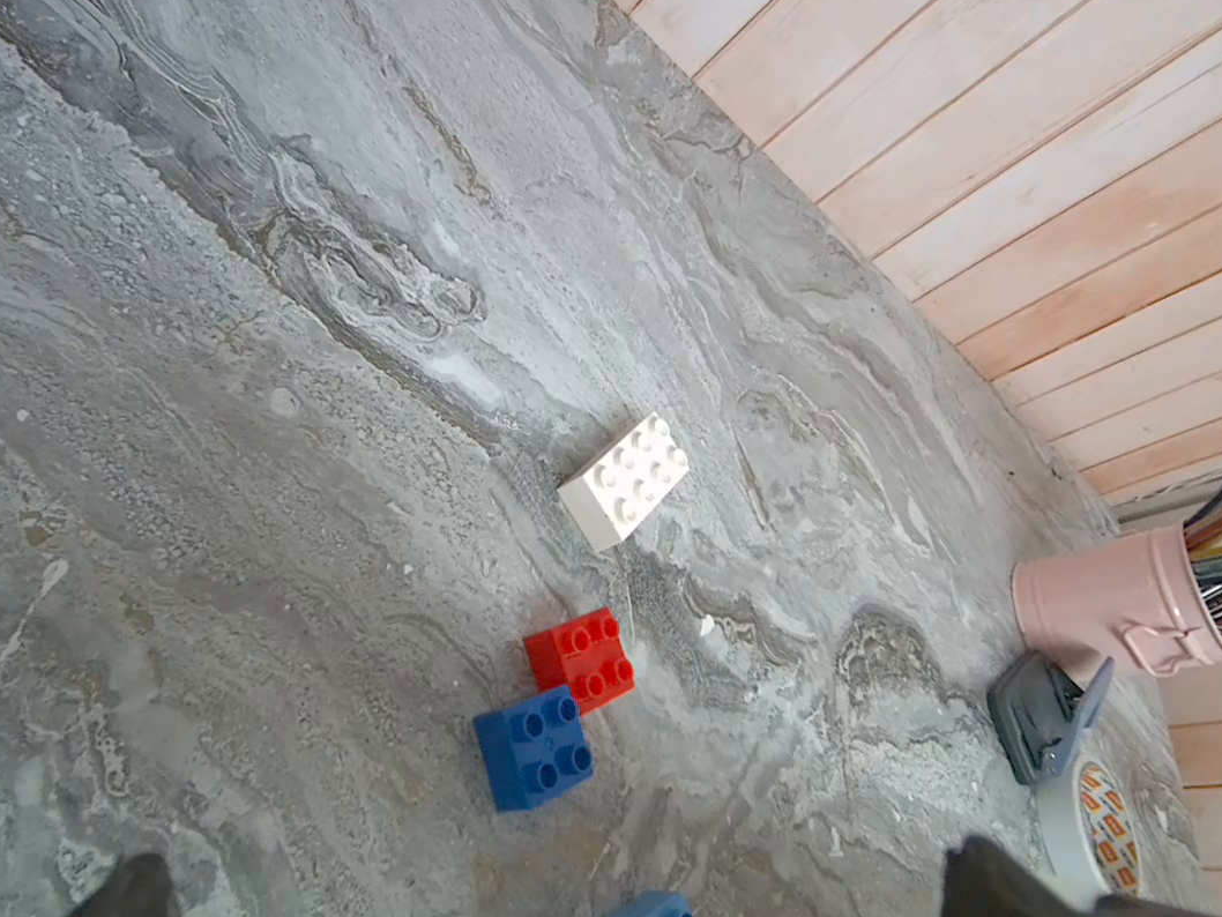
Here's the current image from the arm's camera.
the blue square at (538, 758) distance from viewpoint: 10.4 inches
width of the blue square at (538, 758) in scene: 1.4 inches
